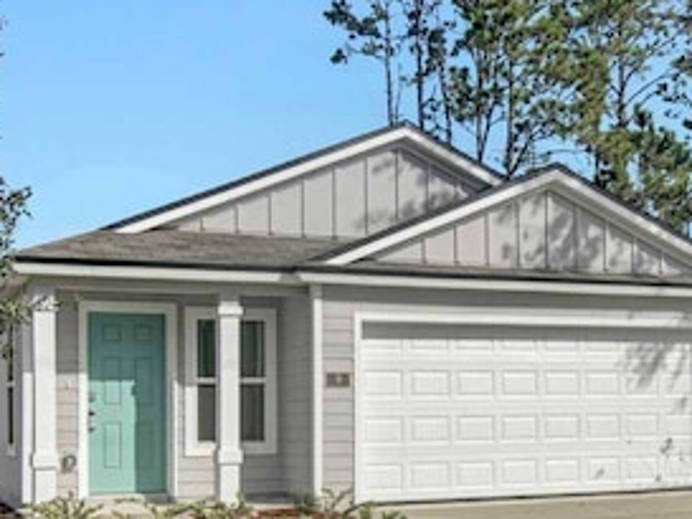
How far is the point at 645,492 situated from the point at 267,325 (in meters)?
5.21

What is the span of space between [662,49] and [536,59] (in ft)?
10.7

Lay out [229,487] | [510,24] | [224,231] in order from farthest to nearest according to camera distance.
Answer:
[510,24] > [224,231] > [229,487]

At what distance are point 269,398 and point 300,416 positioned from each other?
63 centimetres

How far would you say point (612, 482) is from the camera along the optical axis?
46.9ft

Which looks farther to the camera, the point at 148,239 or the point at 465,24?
the point at 465,24

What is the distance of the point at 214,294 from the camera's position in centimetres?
1319

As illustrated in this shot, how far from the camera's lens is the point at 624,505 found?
13174mm

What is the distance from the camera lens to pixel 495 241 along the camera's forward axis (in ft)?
46.7

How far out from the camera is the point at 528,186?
14378 millimetres

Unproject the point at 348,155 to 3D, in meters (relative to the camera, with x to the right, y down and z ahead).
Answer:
(0.04, -1.42, 16.02)

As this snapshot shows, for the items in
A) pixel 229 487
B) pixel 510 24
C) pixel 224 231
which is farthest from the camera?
pixel 510 24

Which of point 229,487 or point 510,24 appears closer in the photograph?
point 229,487

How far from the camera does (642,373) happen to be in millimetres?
14597

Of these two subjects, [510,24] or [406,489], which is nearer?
[406,489]

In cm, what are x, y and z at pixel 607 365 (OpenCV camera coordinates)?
(327, 133, 1439)

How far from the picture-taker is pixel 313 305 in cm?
1293

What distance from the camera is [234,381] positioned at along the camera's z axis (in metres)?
12.9

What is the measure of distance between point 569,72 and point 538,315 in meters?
12.0

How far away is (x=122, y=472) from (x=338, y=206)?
189 inches

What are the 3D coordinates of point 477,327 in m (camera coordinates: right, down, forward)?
(1.57, 0.82, 13.74)

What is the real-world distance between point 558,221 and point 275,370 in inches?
158

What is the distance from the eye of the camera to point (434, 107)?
91.9 feet
